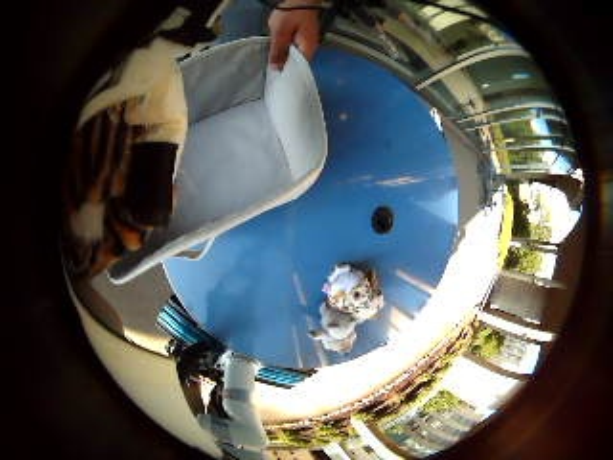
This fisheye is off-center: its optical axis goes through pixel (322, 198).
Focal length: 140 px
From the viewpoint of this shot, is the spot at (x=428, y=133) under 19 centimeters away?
No

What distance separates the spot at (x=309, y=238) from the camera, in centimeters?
29.4 centimeters

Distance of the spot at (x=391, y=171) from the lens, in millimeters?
355 millimeters

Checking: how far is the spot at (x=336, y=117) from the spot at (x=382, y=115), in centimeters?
15.2 centimeters

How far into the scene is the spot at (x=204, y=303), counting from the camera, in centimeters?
22.2 centimeters

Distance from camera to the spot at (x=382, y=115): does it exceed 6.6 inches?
Yes

